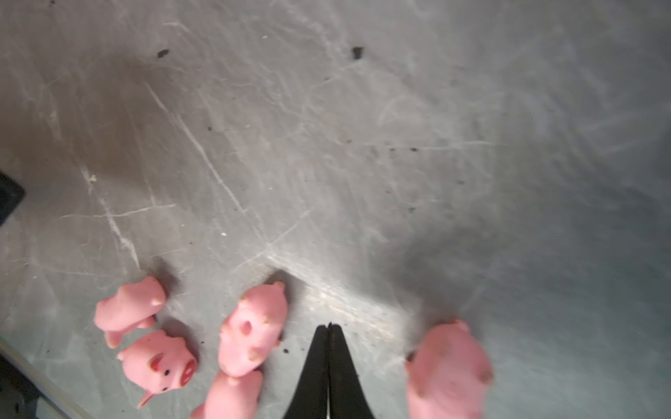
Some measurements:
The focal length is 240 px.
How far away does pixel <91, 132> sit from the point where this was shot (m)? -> In camera coordinates, pixel <91, 132> has a depth of 0.20 meters.
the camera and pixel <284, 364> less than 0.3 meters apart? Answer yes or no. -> Yes
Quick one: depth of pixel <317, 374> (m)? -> The camera is separated from pixel <317, 374> by 0.07 meters.
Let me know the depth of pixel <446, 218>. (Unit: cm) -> Pixel <446, 218> lies at roughly 12 centimeters from the camera.
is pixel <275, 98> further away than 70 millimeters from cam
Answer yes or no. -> Yes
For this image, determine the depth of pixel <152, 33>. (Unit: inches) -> The distance between the lens and pixel <152, 33> is 7 inches.
